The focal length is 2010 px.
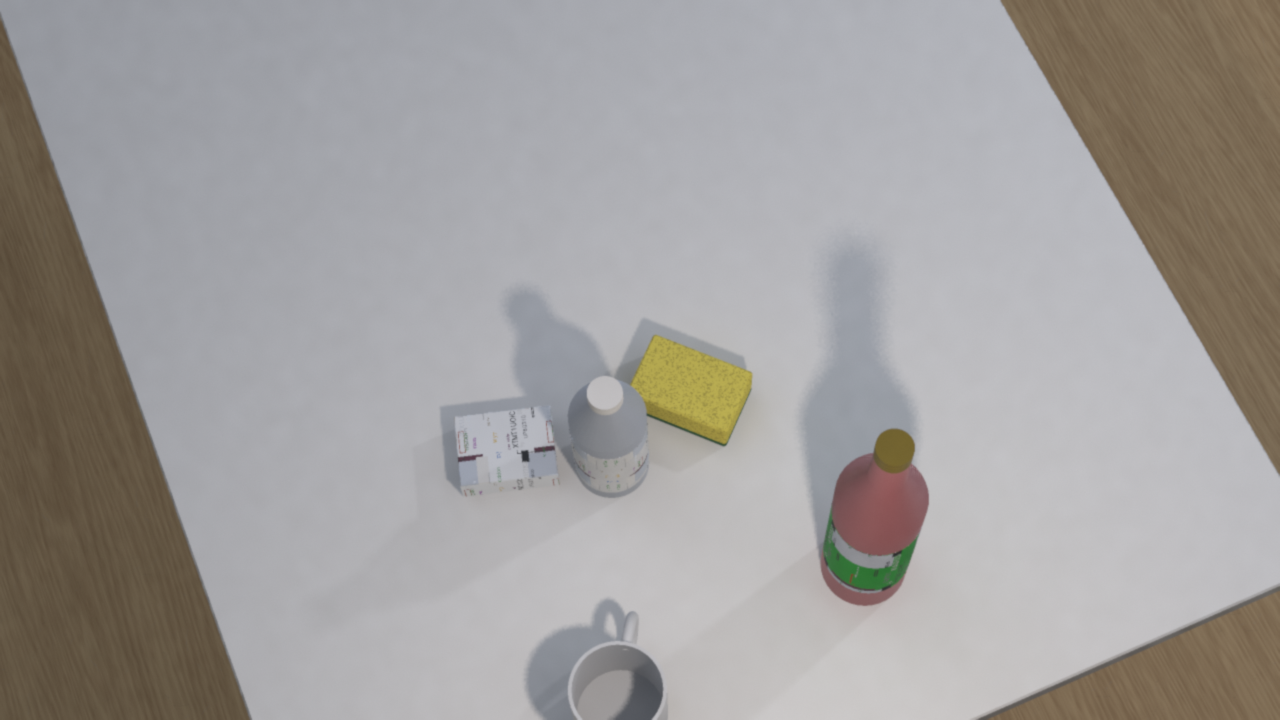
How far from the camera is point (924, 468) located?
1.822m

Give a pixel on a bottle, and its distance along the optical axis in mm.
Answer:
[874,522], 1588 mm

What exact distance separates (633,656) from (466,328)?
370 mm

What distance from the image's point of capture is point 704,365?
1.824 m

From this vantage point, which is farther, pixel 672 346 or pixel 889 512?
pixel 672 346

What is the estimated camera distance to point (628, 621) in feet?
5.556

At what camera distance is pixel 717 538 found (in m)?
1.801

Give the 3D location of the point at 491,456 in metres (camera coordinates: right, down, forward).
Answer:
(-0.133, 0.086, 1.805)

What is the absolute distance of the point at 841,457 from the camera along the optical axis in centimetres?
182.8

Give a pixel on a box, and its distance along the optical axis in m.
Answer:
(506, 451), 1.806 m

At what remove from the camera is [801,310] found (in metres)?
1.885

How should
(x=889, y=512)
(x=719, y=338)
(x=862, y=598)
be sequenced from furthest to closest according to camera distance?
(x=719, y=338) → (x=862, y=598) → (x=889, y=512)

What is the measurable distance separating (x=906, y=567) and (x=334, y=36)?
78.7cm

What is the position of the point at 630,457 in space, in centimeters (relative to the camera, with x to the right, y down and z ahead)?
(-0.8, 8.4, 173.7)

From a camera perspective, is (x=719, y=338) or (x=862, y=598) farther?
(x=719, y=338)

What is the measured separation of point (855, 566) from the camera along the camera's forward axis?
5.502ft

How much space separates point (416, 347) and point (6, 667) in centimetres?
94.0

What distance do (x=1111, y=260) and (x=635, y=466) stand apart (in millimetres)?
503

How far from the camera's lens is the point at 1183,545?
1.789 m
